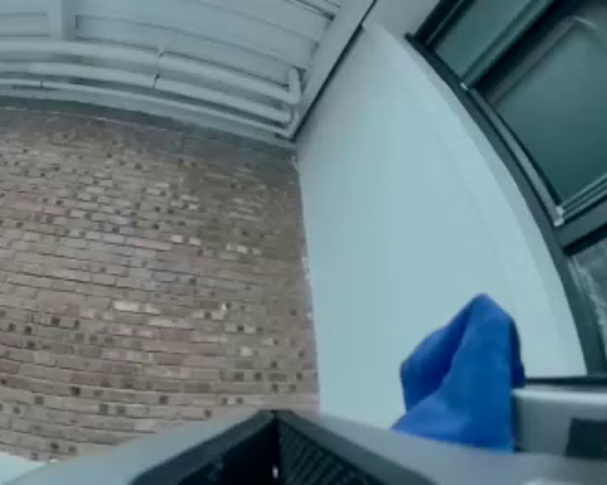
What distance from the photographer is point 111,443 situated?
75.1cm

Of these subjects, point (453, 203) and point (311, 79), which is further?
point (311, 79)

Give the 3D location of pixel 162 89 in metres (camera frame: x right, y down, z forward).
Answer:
(-0.847, -0.996, 1.516)

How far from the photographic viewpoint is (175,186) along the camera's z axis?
149.7cm

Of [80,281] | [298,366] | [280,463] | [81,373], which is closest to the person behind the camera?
[280,463]

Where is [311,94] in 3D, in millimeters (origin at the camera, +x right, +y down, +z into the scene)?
(78, -1048, 1888)

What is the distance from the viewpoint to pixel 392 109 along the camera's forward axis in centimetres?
135.2

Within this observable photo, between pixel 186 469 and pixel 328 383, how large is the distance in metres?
1.397

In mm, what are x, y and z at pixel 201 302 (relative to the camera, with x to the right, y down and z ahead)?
(-488, 285, 1248)

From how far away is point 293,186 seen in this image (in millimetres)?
1977

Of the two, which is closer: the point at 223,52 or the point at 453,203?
the point at 453,203

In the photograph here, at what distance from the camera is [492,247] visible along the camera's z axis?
828 mm

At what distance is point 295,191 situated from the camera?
6.410ft

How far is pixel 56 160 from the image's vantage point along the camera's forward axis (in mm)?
1186

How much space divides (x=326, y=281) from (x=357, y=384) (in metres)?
0.570

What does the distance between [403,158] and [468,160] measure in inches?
15.56

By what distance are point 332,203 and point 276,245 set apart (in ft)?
1.338

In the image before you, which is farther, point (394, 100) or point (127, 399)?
point (394, 100)

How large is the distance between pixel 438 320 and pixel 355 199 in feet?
2.506

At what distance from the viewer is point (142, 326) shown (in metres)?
1.053

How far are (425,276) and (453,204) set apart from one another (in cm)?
28.2

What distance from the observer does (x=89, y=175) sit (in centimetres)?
125.4

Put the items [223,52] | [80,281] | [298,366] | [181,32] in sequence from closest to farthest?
[80,281] → [298,366] → [181,32] → [223,52]
